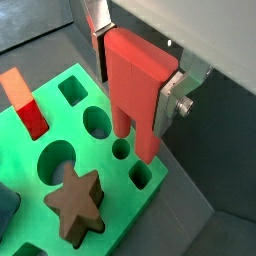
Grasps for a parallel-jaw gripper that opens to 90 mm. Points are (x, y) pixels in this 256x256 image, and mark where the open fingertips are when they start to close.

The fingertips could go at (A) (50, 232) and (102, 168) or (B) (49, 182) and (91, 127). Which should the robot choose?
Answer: A

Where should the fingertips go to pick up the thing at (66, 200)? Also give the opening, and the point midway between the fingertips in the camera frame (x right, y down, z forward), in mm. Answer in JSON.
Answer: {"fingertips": [[53, 237], [107, 176]], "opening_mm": 73, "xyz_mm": [-48, 65, 175]}

